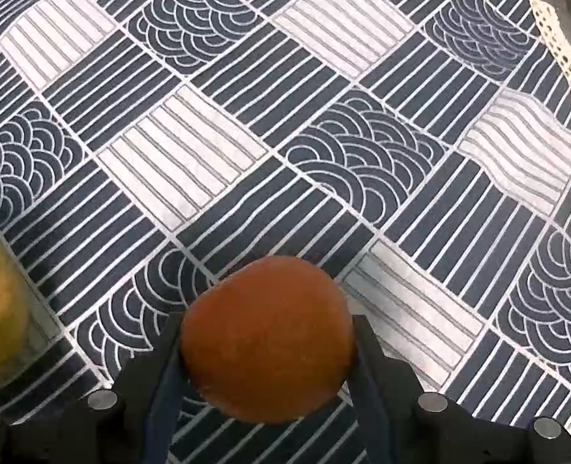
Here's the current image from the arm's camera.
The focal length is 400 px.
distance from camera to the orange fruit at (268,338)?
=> 93 millimeters
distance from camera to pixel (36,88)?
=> 224 millimeters
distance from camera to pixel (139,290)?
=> 185 millimeters
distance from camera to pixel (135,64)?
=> 234 millimeters
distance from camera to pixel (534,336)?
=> 174 millimeters
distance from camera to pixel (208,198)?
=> 207 millimeters
